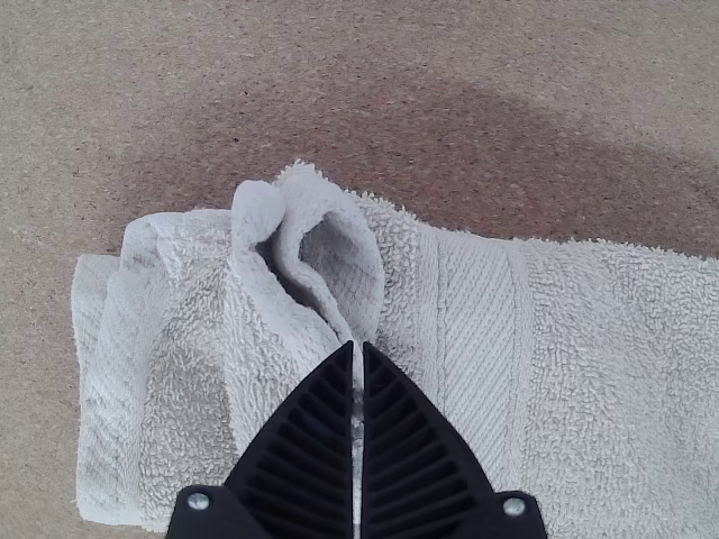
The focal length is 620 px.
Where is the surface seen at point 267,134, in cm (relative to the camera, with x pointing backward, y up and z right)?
(-17.8, 4.4, -3.0)

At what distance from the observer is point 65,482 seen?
0.183 m

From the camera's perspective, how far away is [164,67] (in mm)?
175

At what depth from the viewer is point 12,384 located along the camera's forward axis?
0.179 m

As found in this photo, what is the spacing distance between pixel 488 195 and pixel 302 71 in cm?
6.8

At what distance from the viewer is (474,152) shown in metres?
0.182

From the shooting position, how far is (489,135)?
0.595ft

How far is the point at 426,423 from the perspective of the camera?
119 millimetres

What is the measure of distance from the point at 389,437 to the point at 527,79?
12.3 centimetres

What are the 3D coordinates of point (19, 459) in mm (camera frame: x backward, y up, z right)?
(-181, -64, -126)

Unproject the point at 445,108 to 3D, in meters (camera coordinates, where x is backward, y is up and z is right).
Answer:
(-0.180, 0.053, 0.024)

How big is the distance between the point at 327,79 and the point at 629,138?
0.329 ft

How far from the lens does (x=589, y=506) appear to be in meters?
0.173

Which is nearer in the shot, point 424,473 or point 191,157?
point 424,473

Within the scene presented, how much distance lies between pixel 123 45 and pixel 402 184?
0.103 m

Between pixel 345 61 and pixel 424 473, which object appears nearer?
pixel 424 473

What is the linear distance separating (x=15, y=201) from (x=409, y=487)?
0.516ft

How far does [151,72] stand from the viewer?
6.88 inches

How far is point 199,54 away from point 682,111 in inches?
6.48

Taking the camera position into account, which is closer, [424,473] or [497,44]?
[424,473]

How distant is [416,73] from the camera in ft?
0.587
